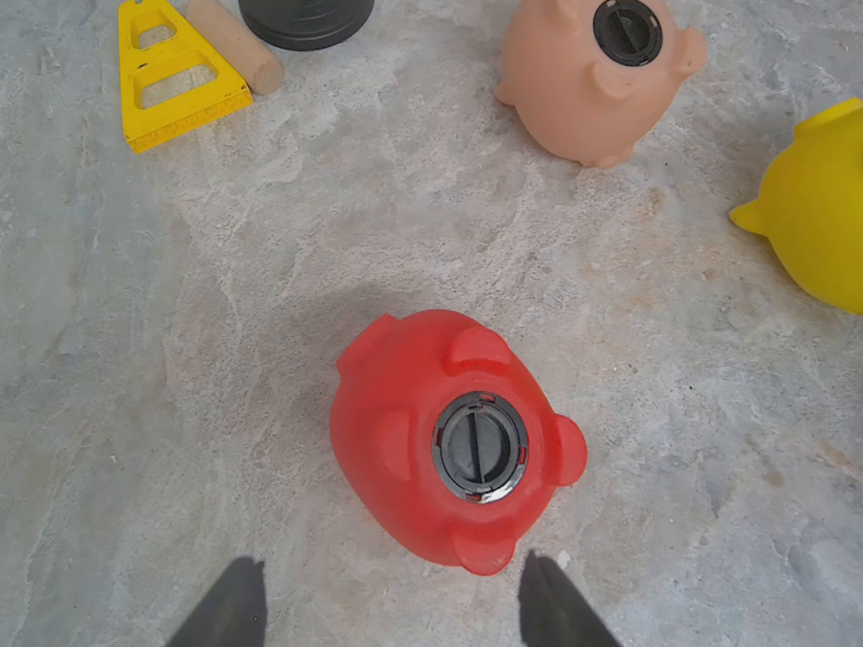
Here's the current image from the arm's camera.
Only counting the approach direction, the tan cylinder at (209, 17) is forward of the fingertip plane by 38.1 centimeters.
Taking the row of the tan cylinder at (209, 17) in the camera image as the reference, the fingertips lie below it.
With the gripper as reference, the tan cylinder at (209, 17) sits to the left.
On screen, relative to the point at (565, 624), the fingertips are higher.
